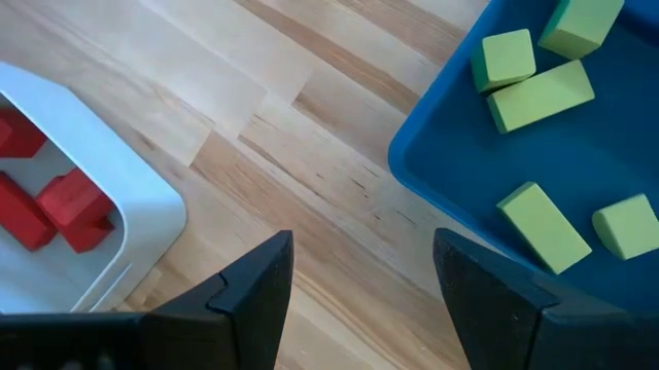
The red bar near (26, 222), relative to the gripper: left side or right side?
Left
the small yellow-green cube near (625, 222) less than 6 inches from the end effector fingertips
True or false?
False
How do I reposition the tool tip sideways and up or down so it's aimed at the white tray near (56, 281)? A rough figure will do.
10 inches left and 5 inches down
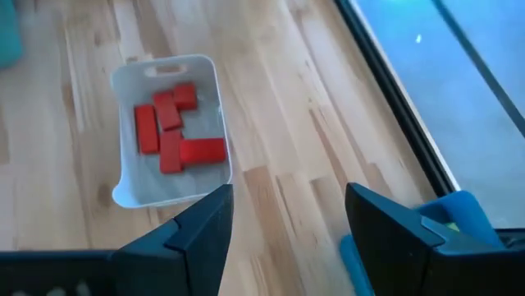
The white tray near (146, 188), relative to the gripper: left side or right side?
Left
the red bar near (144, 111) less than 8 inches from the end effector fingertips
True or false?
False
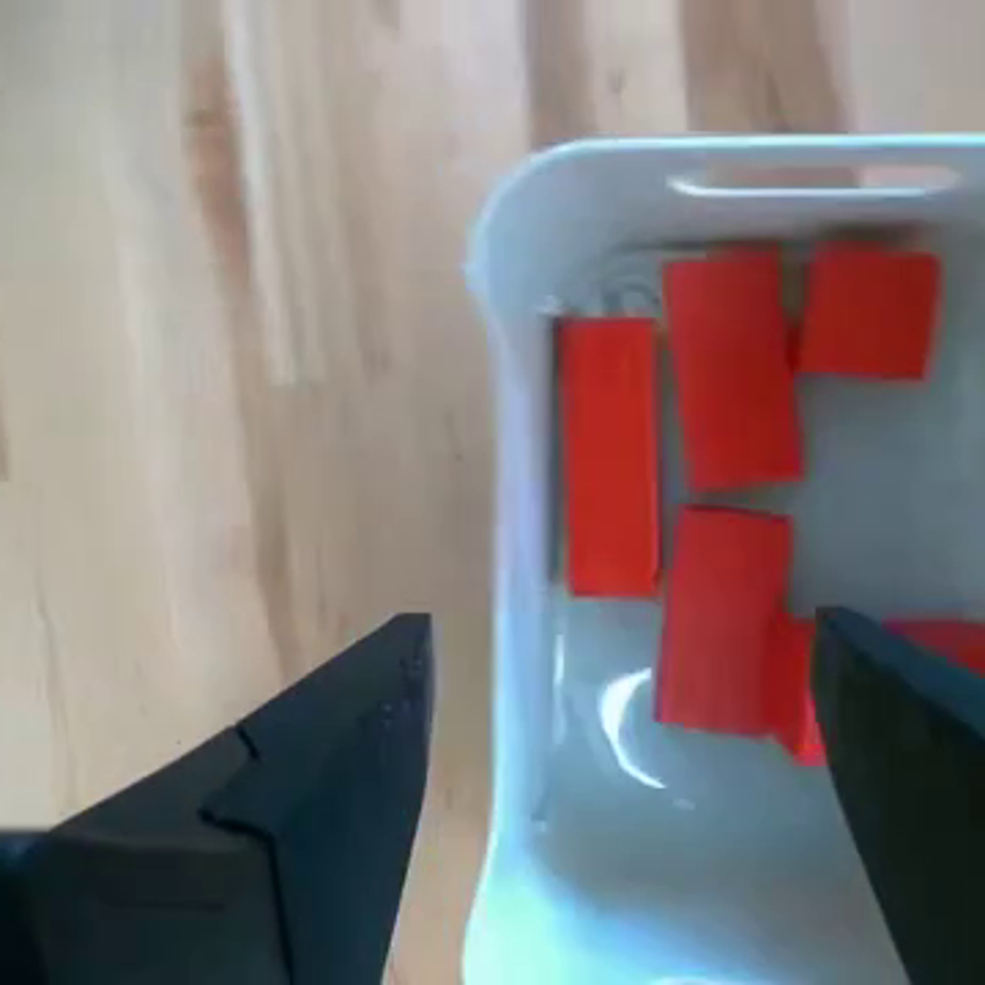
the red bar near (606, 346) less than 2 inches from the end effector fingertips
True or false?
False
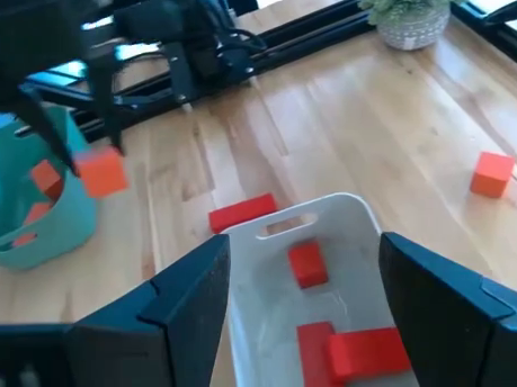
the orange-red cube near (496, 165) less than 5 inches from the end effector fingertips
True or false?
False
